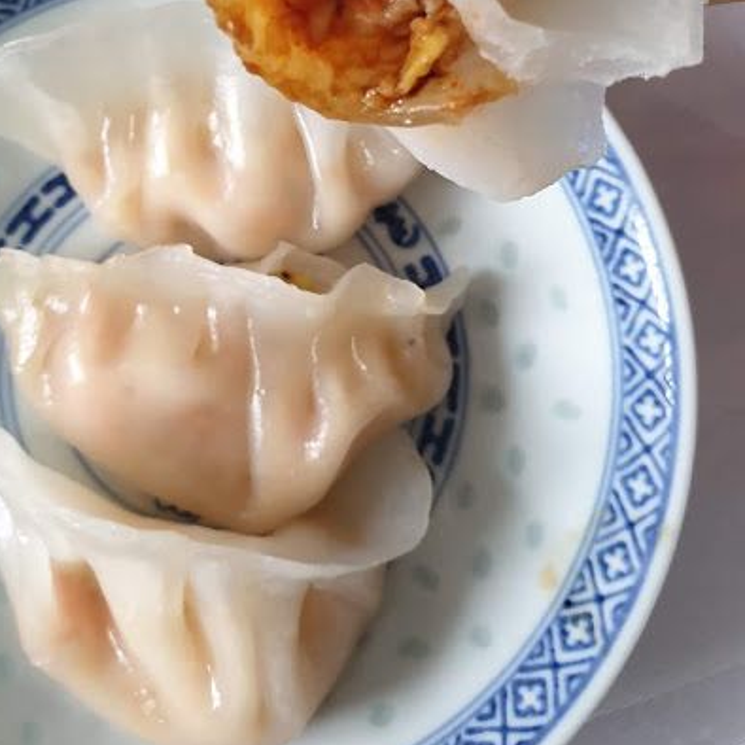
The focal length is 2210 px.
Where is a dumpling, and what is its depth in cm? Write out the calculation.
Position in the image: (220, 369)
Endpoints: (12, 354), (447, 388)
Apparent span = √((447 - 12)² + (388 - 354)²) = 436 px
Real span ≈ 7.4 cm
Depth = focal length × real span / apparent span = 2210 × 7.4 / 436 = 37.5 cm
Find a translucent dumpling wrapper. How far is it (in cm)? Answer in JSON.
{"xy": [450, 14], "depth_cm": 28.8}
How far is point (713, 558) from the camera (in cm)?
38.0
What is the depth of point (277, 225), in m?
0.39
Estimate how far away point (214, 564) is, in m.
0.36
